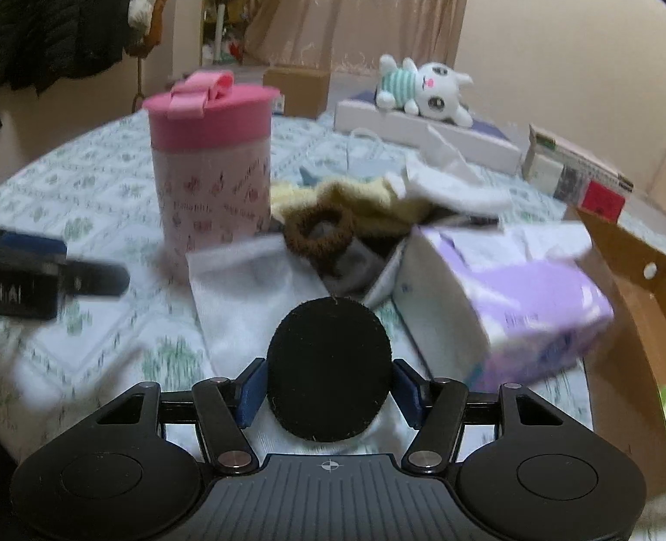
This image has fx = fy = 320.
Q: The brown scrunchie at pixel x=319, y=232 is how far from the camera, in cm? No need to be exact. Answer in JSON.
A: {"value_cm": 24}
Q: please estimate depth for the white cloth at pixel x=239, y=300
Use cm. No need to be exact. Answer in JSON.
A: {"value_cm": 21}
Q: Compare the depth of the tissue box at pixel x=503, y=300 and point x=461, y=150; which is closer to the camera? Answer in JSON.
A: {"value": "tissue box at pixel x=503, y=300"}
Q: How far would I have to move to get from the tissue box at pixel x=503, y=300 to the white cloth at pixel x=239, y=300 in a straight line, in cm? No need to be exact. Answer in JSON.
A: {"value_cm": 16}
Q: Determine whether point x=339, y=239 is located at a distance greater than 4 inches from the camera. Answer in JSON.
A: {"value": true}
